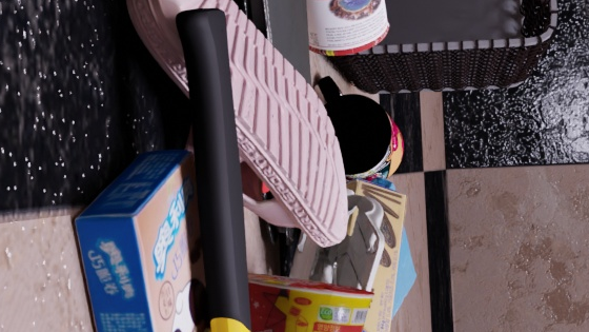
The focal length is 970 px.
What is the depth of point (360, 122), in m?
0.97
